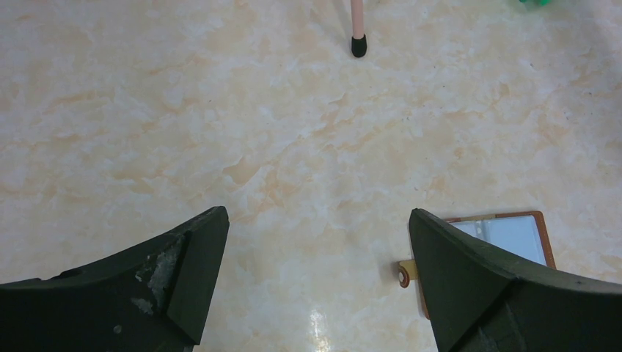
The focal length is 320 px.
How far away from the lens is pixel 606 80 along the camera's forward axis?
0.42 m

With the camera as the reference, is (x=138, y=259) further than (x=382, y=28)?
No

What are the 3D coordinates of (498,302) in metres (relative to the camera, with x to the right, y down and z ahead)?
(0.044, 0.030, 0.075)

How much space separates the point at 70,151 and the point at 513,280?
439mm

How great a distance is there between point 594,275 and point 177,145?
0.50 m

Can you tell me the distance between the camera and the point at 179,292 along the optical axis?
0.10m

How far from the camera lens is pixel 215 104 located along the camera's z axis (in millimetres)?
383

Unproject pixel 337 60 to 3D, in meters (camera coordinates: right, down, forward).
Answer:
(0.028, -0.148, 0.406)

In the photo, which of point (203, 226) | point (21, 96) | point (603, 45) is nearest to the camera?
point (203, 226)

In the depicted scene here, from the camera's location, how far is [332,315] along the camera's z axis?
33.4 centimetres

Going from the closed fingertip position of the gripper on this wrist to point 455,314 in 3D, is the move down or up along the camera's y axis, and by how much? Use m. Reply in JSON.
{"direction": "down", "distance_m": 0.024}

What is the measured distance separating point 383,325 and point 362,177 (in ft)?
0.53

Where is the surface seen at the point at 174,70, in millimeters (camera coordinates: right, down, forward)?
(-175, -132, 391)

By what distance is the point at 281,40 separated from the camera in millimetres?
409

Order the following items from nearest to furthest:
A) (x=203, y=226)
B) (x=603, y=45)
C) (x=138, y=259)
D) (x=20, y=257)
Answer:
(x=138, y=259) → (x=203, y=226) → (x=20, y=257) → (x=603, y=45)

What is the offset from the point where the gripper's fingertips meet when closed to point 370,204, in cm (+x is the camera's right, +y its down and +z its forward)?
(6.2, 1.3, 21.5)

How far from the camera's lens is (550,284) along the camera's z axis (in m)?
0.06

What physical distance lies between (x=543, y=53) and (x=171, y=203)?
1.690 feet

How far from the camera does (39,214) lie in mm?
342

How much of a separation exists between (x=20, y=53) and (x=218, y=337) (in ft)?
1.36

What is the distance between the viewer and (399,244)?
35.5cm

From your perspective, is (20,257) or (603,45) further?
(603,45)

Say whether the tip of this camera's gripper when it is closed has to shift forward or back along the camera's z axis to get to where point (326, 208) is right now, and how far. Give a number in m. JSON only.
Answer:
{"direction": "forward", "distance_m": 0.211}

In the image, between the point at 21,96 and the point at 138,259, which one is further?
the point at 21,96

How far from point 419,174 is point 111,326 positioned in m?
0.35

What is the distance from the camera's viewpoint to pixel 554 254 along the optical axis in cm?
36.2

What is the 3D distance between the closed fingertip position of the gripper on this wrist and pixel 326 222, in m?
0.21
